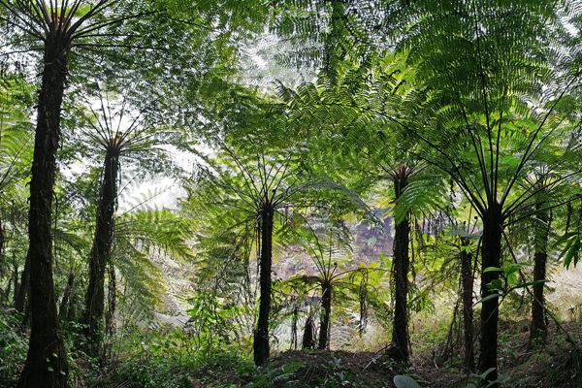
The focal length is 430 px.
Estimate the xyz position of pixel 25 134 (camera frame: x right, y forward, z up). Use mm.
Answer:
(-2966, 4852, 667)

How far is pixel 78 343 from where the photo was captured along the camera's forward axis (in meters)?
4.00

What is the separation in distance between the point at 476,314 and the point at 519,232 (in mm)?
2377

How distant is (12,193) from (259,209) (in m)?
3.56

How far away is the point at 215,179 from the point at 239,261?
1071 mm

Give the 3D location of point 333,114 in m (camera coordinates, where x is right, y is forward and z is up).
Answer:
(0.31, 3.17, 0.58)

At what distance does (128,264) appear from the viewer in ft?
16.1

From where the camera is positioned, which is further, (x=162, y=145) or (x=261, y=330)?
(x=162, y=145)

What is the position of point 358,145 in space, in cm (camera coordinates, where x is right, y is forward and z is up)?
(52, 332, 37)

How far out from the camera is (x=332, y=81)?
2873mm

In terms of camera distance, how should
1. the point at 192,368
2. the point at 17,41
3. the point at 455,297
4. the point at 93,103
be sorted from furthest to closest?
1. the point at 455,297
2. the point at 93,103
3. the point at 192,368
4. the point at 17,41

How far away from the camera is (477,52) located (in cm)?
244

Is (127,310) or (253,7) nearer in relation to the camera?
(253,7)

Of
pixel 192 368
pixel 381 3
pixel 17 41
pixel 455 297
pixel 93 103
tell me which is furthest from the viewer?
pixel 455 297

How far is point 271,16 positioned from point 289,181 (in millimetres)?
1750

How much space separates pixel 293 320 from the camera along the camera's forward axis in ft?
12.9

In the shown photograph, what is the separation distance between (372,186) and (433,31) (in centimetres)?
238

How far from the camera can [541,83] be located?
9.52ft

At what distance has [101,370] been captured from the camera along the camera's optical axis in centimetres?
364

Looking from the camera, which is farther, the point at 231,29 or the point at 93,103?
the point at 93,103

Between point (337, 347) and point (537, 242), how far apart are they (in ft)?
16.1

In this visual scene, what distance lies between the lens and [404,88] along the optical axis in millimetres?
3688

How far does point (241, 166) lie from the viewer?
4688 mm
